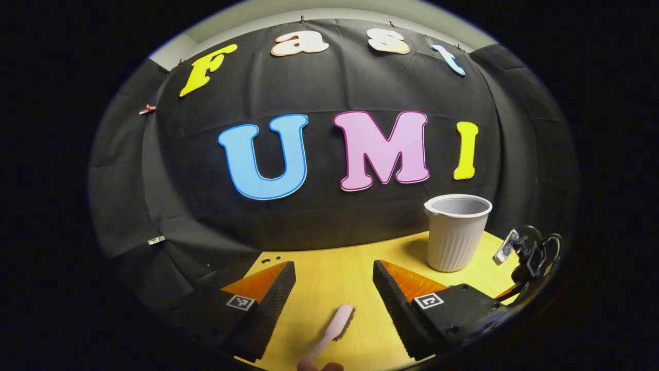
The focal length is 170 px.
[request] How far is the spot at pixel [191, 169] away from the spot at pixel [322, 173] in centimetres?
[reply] 51.7 centimeters
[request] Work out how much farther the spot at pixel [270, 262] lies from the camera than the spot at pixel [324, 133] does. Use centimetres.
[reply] 7.5 centimeters
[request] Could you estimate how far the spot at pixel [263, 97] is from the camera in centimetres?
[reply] 43.5 centimeters
